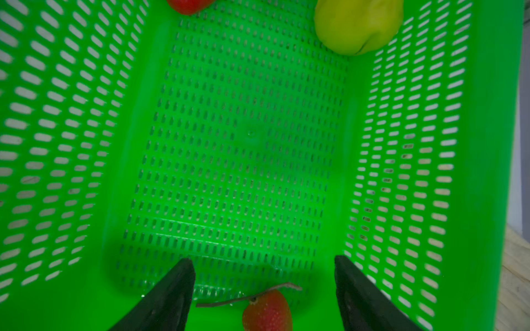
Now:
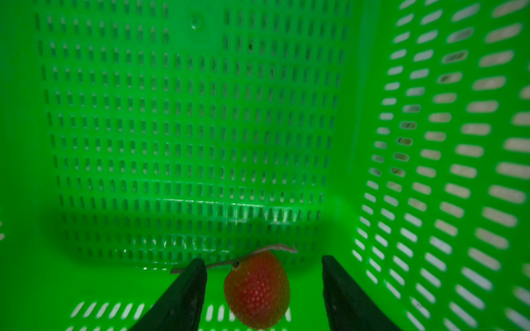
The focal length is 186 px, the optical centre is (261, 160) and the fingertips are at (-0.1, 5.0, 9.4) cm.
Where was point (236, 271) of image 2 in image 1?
[255, 304]
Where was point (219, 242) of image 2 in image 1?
[238, 282]
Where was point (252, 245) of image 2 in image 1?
[263, 286]
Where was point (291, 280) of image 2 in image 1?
[292, 317]
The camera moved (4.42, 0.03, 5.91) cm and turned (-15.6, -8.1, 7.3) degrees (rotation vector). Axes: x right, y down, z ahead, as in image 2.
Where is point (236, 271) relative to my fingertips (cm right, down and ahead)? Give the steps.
In image 1: (255, 304)
Lens distortion: small
With the camera's turn undone = (255, 304) rotated by (15.6, 8.1, -7.3) degrees = (293, 235)
Disparity in x = 293 - 236 = 57 px
Pixels from centre = 293 - 261 = 32 px
Depth = (focal length * move right - pixels from centre * move ahead) / disparity = (186 * 4.42 - 32 * 5.91) / 57 = (822.12 - 189.12) / 57 = 633 / 57 = 11.1 cm
Right of the camera ~ -1.5 cm
Down from the camera ~ 6.3 cm
Offset = (right, down, depth) - fingertips = (-1.5, 6.3, 11.1) - (-0.1, 5.0, 9.4) = (-1.4, 1.3, 1.7) cm
Is that point where the fingertips would close? no
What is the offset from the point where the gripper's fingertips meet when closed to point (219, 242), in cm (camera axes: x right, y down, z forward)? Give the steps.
In image 1: (238, 282)
Lens distortion: small
With the camera's turn undone = (238, 282) rotated by (15.6, 8.1, -7.3) degrees = (276, 219)
Disparity in x = 276 - 219 = 57 px
Pixels from centre = 276 - 261 = 15 px
Depth = (focal length * move right - pixels from centre * move ahead) / disparity = (186 * 4.42 - 15 * 5.91) / 57 = (822.12 - 88.65) / 57 = 733.47 / 57 = 12.9 cm
Right of the camera ~ -2.9 cm
Down from the camera ~ 5.4 cm
Offset = (right, down, depth) - fingertips = (-2.9, 5.4, 12.9) - (-0.1, 5.0, 9.4) = (-2.8, 0.4, 3.5) cm
Is that point where the fingertips would close? no
